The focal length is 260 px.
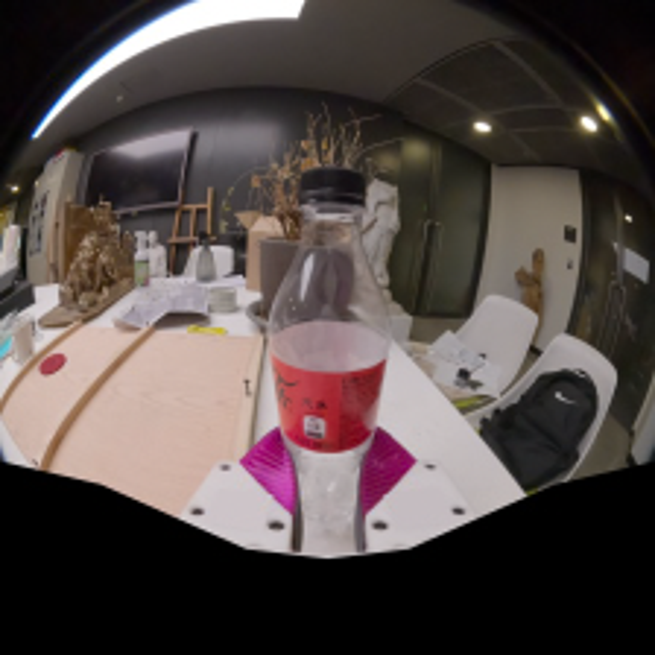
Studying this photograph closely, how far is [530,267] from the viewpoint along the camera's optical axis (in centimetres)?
249.4

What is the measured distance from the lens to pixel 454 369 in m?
1.031

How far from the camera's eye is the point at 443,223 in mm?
3000

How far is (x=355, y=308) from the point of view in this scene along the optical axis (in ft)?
0.281

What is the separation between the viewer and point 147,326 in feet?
1.535

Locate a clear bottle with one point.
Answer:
[328, 352]

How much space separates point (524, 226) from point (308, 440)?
12.708ft

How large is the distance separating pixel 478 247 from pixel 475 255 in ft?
0.498

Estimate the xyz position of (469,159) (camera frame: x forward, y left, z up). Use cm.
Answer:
(272.0, -207.9, 247.3)

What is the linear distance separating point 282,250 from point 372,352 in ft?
1.381

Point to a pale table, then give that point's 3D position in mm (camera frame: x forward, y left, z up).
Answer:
(133, 410), at (249, 261, -113)

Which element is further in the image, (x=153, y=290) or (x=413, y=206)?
(x=413, y=206)

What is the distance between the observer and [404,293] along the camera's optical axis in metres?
3.241

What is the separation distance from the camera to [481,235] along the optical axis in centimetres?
321.4

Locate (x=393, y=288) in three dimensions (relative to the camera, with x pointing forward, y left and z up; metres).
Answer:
(3.160, -0.816, 0.485)

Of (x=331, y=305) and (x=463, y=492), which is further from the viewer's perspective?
(x=463, y=492)

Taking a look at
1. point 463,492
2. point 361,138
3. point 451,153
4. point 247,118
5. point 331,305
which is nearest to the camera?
point 331,305

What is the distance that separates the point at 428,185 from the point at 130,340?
3.446m

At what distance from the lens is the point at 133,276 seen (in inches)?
31.14
